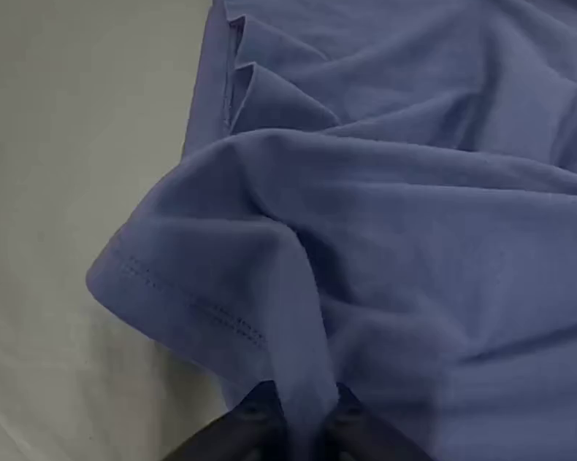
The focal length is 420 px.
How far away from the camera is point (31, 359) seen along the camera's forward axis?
13.2 centimetres

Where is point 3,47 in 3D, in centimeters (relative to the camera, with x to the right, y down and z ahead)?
(-19.0, -11.9, 21.5)

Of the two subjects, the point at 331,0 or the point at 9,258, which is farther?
the point at 331,0

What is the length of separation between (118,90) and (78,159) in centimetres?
4.4

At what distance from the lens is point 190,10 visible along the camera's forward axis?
0.741 feet

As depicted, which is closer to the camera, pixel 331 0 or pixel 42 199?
pixel 42 199

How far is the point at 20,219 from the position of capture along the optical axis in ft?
0.518

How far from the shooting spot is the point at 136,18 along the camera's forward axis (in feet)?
0.731

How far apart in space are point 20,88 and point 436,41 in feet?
0.766

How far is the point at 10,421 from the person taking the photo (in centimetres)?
12.0

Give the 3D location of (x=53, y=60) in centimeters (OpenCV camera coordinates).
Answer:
(-13.8, -9.7, 20.4)

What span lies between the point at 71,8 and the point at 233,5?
0.396ft

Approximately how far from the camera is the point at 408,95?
7.36 inches

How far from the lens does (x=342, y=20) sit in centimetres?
20.8

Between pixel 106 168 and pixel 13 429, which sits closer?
pixel 13 429

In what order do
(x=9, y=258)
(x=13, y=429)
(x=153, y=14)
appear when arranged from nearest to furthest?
(x=13, y=429), (x=9, y=258), (x=153, y=14)

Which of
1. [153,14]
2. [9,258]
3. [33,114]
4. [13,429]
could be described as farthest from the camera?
[153,14]

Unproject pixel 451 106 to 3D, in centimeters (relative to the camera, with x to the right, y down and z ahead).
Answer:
(7.6, -5.8, 17.9)

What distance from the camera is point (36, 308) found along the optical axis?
14.0 centimetres

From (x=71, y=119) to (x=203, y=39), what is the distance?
0.267ft

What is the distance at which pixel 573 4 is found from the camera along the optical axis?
0.751ft

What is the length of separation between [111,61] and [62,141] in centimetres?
5.8

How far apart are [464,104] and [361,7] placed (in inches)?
3.42
